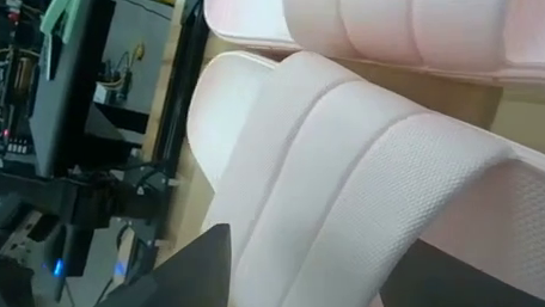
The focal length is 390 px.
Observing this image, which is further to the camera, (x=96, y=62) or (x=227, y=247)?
(x=96, y=62)

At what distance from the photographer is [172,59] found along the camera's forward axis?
2.419ft

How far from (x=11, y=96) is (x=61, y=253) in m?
3.267

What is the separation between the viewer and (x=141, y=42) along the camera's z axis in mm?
3589

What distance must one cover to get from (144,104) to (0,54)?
5.305 feet

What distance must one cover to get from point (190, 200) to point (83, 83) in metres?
0.443

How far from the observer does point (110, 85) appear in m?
3.827

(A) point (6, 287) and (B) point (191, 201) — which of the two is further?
(B) point (191, 201)

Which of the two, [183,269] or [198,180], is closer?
[183,269]

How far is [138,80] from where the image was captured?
3.512m

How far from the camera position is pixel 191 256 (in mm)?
81

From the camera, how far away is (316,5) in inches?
5.37

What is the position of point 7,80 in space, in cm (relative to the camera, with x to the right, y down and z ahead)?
(-242.8, -66.7, 356.3)

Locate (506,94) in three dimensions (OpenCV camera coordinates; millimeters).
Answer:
(163, -41, 271)

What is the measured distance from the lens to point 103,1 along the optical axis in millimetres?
844

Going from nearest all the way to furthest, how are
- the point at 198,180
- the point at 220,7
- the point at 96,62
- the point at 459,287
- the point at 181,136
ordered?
the point at 459,287 → the point at 220,7 → the point at 198,180 → the point at 181,136 → the point at 96,62

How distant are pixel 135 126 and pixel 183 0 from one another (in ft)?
2.389

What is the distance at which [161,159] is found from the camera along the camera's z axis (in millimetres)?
692

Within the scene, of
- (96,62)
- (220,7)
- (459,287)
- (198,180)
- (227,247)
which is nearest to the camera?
(459,287)

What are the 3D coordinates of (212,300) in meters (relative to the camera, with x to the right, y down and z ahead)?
(-0.013, 0.031, 0.081)

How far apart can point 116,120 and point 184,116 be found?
763 mm

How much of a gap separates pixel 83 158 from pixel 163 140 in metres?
0.314

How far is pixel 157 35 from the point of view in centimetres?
332.3
